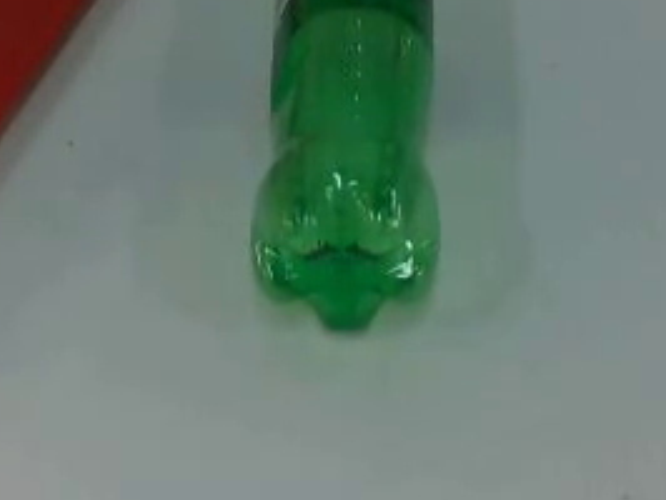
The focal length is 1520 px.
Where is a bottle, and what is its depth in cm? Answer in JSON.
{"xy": [344, 218], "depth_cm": 47.4}
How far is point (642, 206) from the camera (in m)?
0.536
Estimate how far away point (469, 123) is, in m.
0.567
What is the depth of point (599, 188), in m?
0.542
